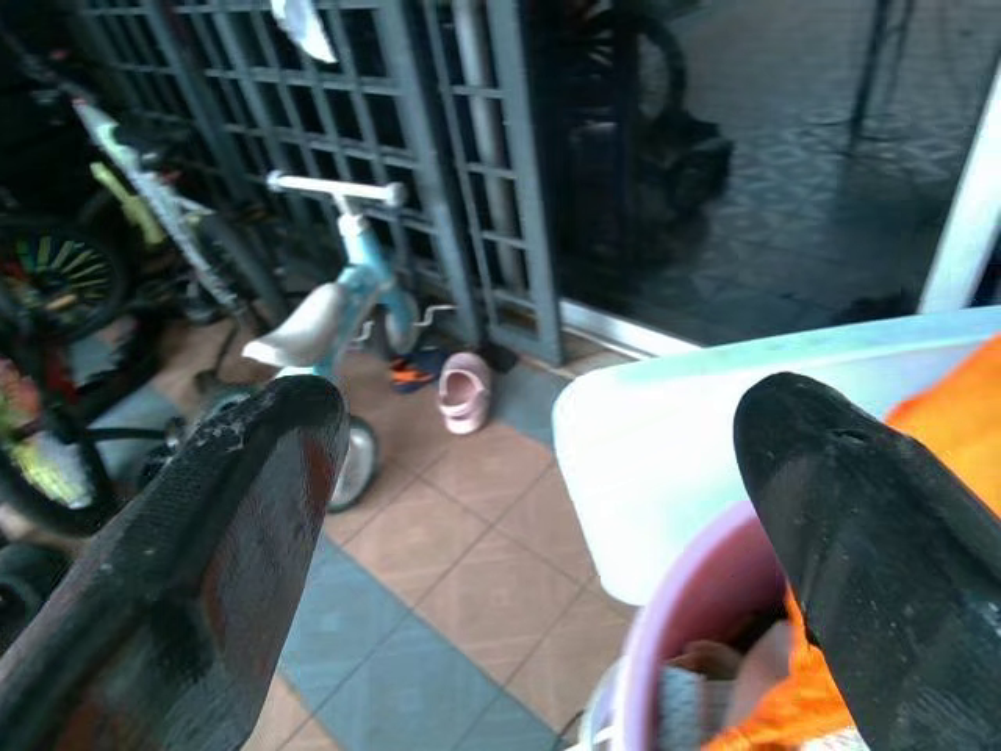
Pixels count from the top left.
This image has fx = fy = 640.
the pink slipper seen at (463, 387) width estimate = 0.1 m
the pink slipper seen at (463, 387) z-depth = 1.2 m
